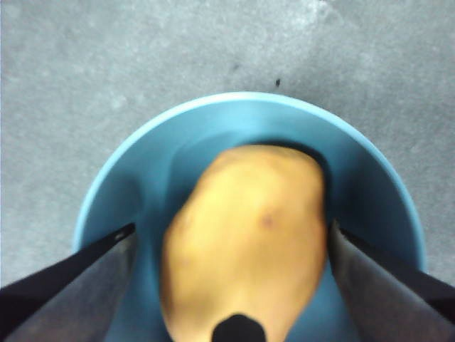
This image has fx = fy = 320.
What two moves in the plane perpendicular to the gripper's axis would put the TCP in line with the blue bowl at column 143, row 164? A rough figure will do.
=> 4 cm left; 3 cm up
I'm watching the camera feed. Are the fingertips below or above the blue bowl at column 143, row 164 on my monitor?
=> below
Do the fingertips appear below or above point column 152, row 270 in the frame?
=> above
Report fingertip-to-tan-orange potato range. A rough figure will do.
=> 3 cm
